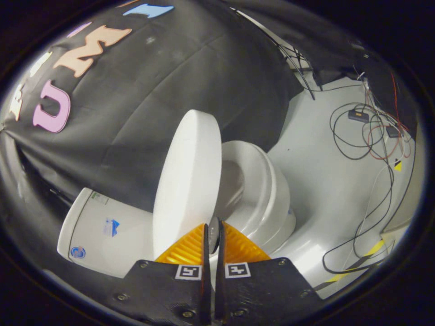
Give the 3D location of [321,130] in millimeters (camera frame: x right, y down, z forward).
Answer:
(531, -195, 605)

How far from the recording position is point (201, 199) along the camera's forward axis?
0.459 ft

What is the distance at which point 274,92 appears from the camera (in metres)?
0.69

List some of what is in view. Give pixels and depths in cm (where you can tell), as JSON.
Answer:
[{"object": "tank", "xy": [99, 231], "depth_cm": 29.7}, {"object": "white toilet lid", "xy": [187, 181]}, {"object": "bowl", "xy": [267, 194]}, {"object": "yellow-and-black tape strip", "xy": [366, 256]}, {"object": "black cloth wall", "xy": [154, 99], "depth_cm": 55.4}, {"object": "pale floor", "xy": [326, 181], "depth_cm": 48.3}]

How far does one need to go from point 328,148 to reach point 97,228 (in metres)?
0.96

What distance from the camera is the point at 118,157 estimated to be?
63.9cm

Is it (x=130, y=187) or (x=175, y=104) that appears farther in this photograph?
(x=130, y=187)

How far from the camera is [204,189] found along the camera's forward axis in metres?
0.14

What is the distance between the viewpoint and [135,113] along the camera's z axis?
0.56 metres

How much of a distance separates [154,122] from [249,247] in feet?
2.19

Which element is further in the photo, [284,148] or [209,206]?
[284,148]

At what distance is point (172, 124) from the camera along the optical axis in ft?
2.10

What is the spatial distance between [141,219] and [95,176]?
18.92 inches

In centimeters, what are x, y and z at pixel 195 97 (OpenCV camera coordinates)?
(-9.5, -33.5, 59.8)

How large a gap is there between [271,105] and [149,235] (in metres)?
0.90

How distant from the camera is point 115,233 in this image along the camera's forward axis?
335 mm

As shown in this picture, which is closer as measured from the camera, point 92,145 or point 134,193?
point 92,145

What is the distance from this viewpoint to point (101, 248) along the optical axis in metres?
0.25
